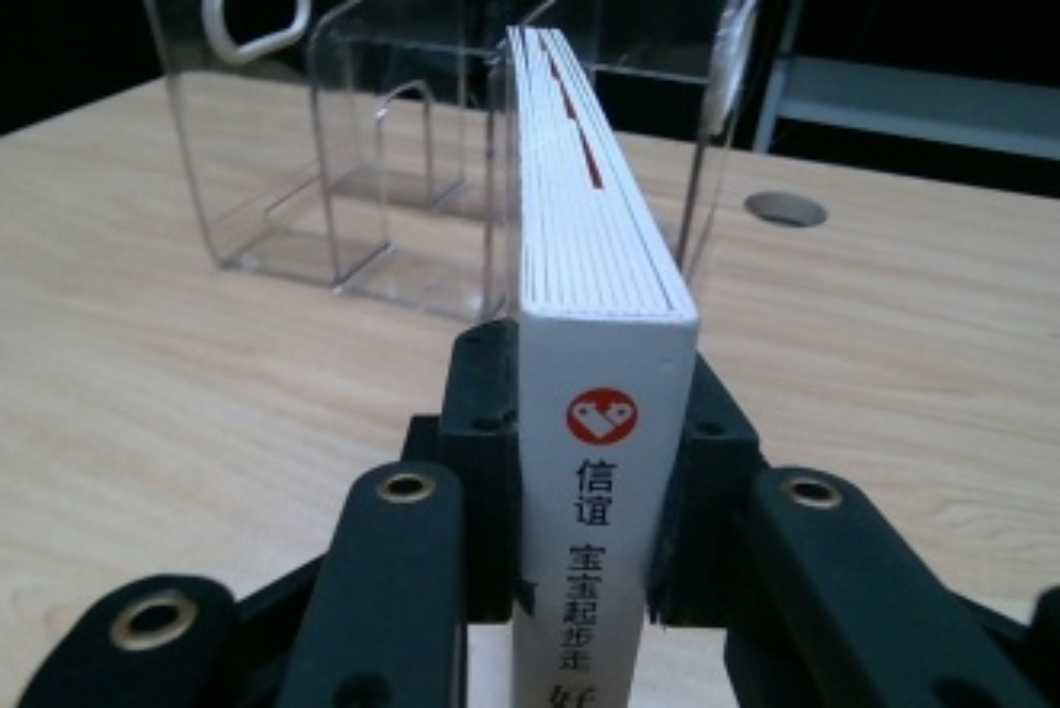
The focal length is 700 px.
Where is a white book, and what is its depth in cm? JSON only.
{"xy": [610, 321], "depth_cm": 6.7}
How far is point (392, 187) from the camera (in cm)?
44.2
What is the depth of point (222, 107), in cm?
34.4
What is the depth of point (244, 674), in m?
0.062
